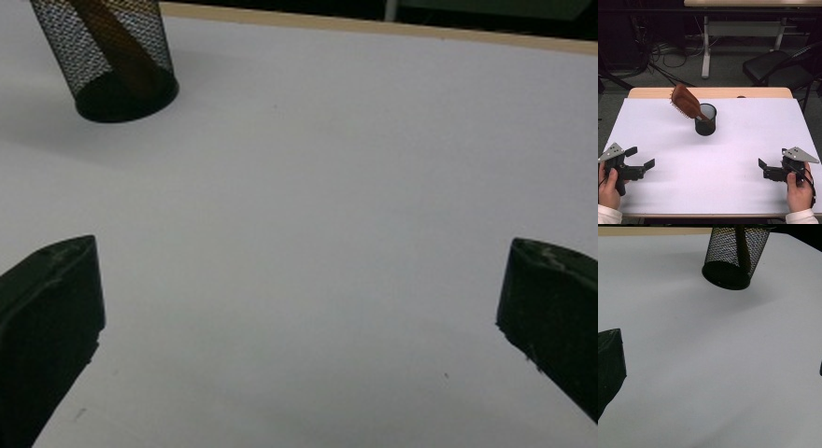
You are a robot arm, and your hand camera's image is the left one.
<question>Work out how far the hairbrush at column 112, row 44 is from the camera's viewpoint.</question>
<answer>Roughly 25.5 cm</answer>
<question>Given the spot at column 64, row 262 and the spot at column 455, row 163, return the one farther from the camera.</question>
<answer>The spot at column 455, row 163</answer>
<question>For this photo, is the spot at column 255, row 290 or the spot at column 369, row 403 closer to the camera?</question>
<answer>The spot at column 369, row 403</answer>
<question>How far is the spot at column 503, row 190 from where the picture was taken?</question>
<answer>Roughly 23.5 cm</answer>
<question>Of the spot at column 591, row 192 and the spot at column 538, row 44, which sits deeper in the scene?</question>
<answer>The spot at column 538, row 44</answer>
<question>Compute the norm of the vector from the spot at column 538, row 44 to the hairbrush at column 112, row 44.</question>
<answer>Roughly 37.2 cm</answer>
